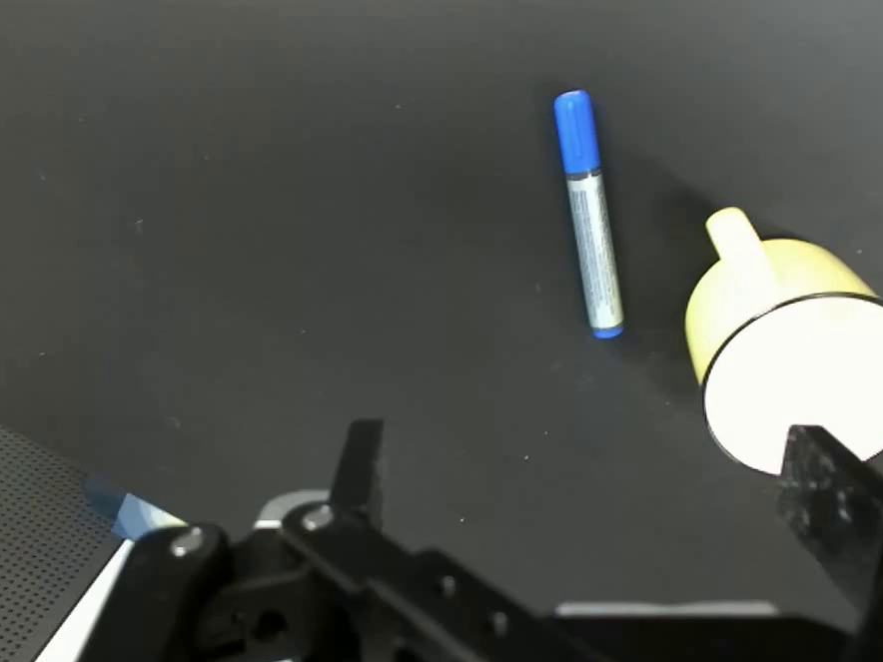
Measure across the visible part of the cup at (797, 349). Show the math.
True span ≈ 10.6 cm
Endpoints: (744, 463), (839, 260)
Apparent span = √((839 - 744)² + (463 - 260)²) = 224 px
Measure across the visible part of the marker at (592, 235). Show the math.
True span ≈ 13.3 cm
Endpoints: (570, 91), (609, 338)
Apparent span = √((609 - 570)² + (338 - 91)²) = 250 px
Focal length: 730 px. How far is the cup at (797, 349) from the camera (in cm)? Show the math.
Distance = focal length · true span / apparent span = 730 · 10.6 / 224 = 34.5 cm
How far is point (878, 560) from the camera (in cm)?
12.5
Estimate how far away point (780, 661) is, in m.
0.088
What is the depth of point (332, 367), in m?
0.452
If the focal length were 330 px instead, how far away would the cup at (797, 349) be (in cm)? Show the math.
Distance = focal length · true span / apparent span = 330 · 10.6 / 224 = 15.6 cm
